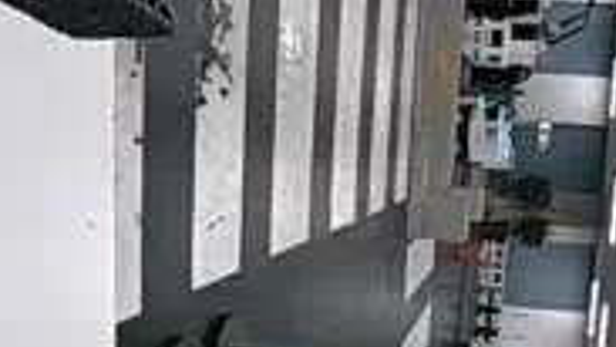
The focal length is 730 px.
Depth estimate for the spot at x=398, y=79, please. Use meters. about 5.67 meters
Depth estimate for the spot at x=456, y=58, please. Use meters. about 7.52 meters
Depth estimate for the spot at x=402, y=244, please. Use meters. about 6.43 meters
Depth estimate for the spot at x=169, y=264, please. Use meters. about 2.40 meters
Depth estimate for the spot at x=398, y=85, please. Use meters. about 5.69 meters
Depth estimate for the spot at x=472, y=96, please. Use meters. about 9.09 meters
